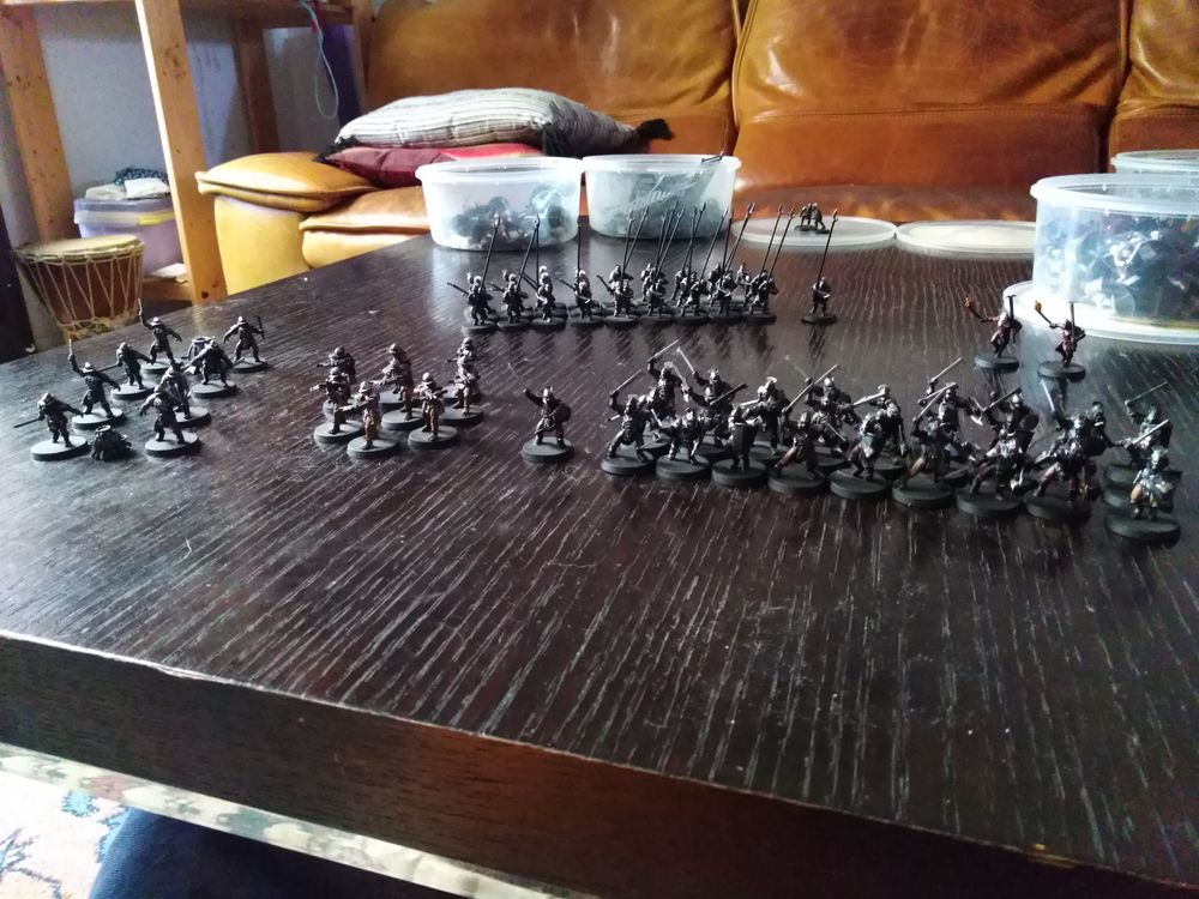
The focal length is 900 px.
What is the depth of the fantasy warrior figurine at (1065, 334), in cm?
52.3
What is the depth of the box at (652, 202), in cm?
105.5
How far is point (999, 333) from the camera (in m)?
0.53
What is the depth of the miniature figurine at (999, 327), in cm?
54.1
